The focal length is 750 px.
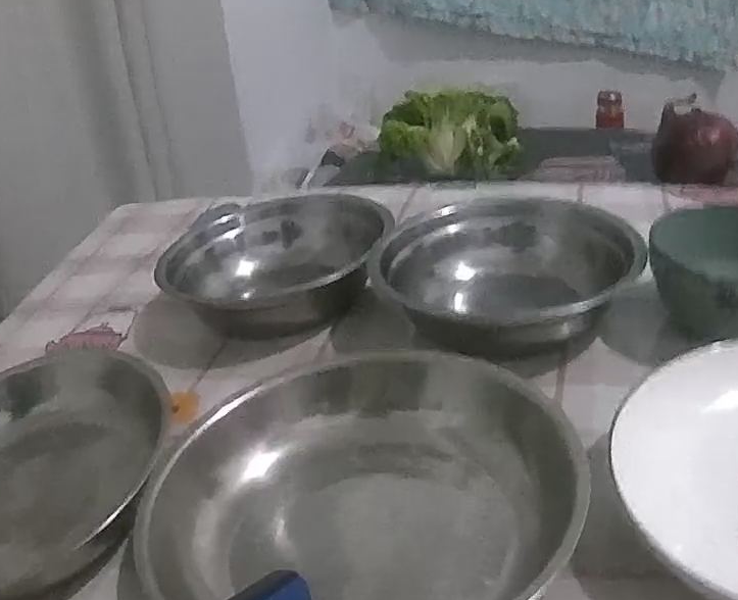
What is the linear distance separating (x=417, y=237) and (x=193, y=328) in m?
0.172

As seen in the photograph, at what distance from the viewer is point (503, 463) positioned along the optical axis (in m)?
0.347

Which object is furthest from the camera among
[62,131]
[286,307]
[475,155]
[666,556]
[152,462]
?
[62,131]

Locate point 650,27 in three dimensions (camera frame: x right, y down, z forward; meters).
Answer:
(0.759, -0.803, 1.983)

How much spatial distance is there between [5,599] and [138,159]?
68.55 inches

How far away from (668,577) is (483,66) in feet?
6.958

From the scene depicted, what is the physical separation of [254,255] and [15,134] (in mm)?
1261

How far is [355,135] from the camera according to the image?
2130mm

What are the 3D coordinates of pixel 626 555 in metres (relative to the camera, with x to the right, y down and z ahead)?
(0.106, 0.107, 0.295)

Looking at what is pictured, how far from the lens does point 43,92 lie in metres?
1.624

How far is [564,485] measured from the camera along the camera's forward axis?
301mm

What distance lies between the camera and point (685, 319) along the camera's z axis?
41.8cm

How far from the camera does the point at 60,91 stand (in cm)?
167.5

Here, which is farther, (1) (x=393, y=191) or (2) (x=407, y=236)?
(1) (x=393, y=191)

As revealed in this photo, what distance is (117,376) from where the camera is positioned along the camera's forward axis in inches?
17.15

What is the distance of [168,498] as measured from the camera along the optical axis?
340 millimetres

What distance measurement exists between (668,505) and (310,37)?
2146 millimetres

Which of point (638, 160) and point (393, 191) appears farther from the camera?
point (638, 160)

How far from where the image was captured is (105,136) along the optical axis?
184.1cm

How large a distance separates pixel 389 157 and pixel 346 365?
0.506m

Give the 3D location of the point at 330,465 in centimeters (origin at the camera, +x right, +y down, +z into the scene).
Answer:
(-2.1, 8.1, 37.5)

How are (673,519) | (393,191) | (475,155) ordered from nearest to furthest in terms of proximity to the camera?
(673,519) < (393,191) < (475,155)

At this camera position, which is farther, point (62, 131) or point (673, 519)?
point (62, 131)
